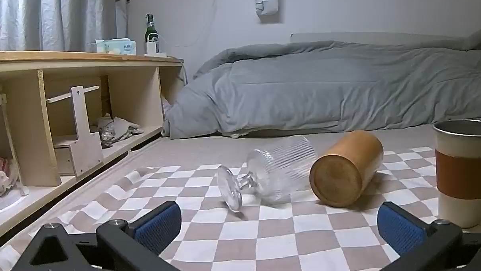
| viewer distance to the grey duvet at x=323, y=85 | 113.2 cm |
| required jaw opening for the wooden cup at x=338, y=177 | 6.2 cm |
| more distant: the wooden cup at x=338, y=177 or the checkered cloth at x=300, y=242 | the wooden cup |
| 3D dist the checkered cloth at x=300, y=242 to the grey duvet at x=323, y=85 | 91.1 cm |
